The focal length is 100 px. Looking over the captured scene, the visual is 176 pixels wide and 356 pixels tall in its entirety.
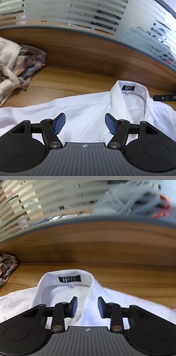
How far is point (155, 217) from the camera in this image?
0.154m

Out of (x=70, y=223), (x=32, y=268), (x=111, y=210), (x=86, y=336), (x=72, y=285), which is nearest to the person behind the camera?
(x=86, y=336)

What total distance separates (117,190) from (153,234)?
0.397ft

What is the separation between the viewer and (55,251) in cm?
29.5

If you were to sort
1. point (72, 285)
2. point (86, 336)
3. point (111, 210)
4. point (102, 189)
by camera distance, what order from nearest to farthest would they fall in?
1. point (86, 336)
2. point (102, 189)
3. point (111, 210)
4. point (72, 285)

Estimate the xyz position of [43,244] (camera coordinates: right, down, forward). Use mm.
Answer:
(-134, -72, 280)

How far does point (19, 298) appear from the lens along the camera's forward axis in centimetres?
26.0

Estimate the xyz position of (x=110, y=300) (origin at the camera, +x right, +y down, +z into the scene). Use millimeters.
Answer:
(45, 64, 189)

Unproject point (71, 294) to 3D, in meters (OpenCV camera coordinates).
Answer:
(-0.042, 0.066, 0.241)

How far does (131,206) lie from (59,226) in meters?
0.168

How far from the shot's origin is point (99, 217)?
18.9cm

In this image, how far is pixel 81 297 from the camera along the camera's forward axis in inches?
9.09

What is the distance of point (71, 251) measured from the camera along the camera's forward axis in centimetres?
28.2

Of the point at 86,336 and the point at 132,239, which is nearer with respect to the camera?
the point at 86,336

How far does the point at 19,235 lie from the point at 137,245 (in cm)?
35.4

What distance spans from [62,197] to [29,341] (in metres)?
0.230

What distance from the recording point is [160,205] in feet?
0.434

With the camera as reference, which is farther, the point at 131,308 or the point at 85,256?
the point at 85,256

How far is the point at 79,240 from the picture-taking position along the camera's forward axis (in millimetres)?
246

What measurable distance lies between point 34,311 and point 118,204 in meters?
0.215

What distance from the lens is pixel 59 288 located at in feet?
0.841

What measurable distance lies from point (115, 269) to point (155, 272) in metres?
0.120

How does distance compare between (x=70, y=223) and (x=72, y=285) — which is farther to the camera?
(x=72, y=285)
